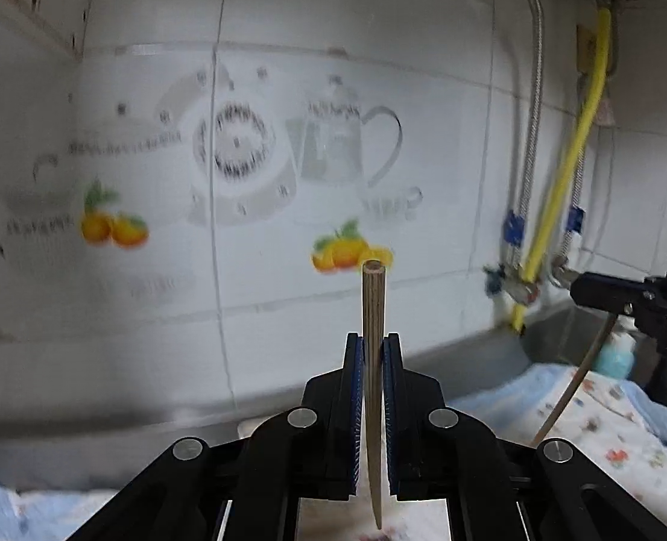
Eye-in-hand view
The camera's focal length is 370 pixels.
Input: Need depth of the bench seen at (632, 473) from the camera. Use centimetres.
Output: about 33.6 centimetres
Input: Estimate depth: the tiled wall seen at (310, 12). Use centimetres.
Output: about 28.5 centimetres
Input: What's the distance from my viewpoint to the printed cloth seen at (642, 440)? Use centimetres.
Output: about 38.8 centimetres
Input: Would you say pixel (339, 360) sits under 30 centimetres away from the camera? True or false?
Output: false
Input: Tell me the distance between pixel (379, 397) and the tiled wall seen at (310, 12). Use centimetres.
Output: about 32.9 centimetres
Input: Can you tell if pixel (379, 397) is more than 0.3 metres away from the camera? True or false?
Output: false
